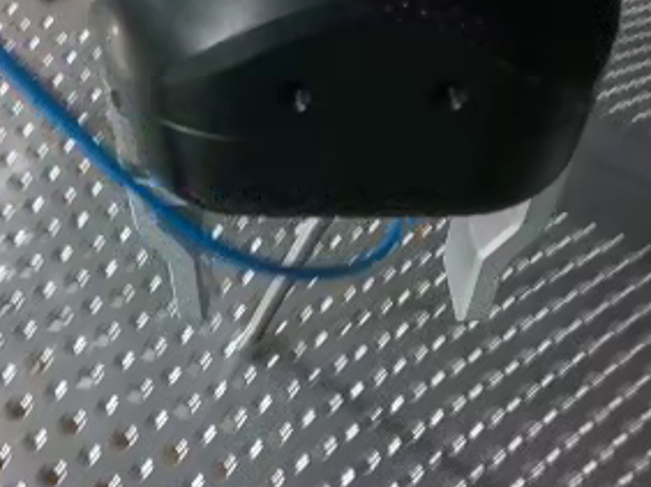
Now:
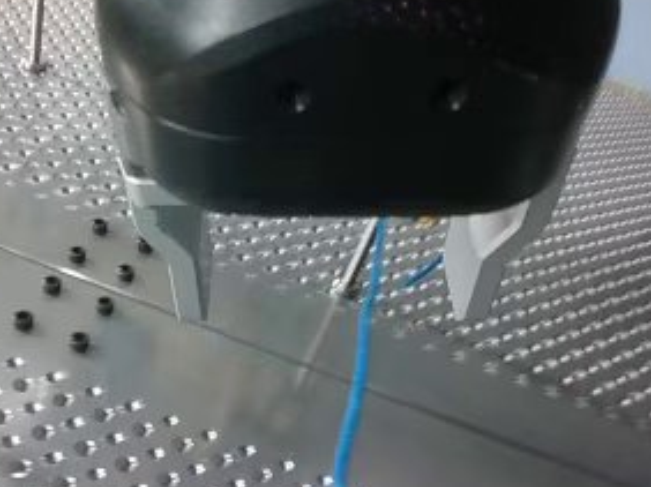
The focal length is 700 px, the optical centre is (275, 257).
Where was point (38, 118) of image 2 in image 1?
out of view
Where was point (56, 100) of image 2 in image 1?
out of view
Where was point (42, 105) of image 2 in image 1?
out of view
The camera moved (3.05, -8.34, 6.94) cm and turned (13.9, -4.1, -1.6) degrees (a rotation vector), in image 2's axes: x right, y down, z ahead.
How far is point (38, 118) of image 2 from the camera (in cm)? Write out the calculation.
Match in image 1: out of view, so can't triangulate
Estimated depth ≈ 50.3 cm
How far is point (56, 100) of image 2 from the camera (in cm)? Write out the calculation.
Match in image 1: out of view, so can't triangulate
Estimated depth ≈ 52.9 cm
